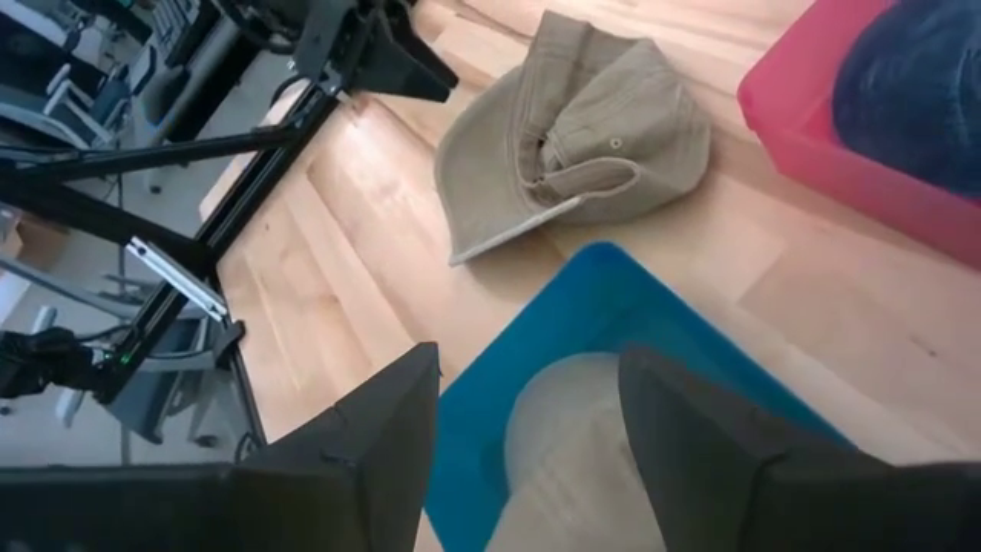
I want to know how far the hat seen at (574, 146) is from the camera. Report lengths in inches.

The hat seen at (574, 146) sits about 14.5 inches away.

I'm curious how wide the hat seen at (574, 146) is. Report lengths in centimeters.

Somewhere near 20.4 centimeters.

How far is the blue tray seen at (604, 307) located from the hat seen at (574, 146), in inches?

Around 5.0 inches.

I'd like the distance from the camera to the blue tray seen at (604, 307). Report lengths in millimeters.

I'd say 316 millimeters.

